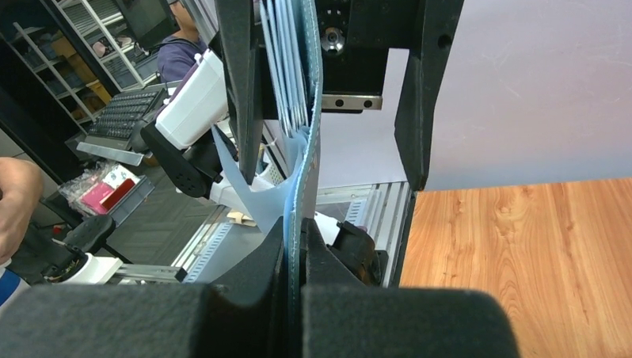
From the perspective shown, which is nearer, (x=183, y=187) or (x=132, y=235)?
(x=183, y=187)

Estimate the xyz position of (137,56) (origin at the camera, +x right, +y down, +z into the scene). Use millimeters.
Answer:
(-2062, -1412, 3886)

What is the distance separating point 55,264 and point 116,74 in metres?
3.763

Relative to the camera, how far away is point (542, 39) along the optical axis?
52.6 centimetres

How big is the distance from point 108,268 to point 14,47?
423.6 cm

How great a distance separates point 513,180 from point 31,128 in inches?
177.95

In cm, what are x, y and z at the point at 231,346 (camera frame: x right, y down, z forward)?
(-1.1, 2.2, 4.5)

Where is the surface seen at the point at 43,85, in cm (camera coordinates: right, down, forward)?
(-309.5, -106.7, 380.4)

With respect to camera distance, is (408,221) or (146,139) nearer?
(146,139)

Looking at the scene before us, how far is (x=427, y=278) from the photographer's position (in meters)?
0.570

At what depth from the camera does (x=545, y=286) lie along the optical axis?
1.593 feet

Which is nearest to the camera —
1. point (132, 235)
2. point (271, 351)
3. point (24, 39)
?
point (271, 351)

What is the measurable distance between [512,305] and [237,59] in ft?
1.662

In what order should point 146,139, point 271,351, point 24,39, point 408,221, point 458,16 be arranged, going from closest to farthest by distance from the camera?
point 271,351 < point 458,16 < point 146,139 < point 408,221 < point 24,39

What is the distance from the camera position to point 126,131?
663mm

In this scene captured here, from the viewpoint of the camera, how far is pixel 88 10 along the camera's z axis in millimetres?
3566

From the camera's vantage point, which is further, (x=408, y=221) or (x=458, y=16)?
(x=408, y=221)

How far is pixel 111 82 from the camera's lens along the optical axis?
3913 millimetres

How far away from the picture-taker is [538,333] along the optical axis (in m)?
0.443

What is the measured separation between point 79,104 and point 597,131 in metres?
4.855

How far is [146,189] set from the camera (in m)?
3.526

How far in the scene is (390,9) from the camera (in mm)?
190

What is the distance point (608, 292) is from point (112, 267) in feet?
3.426
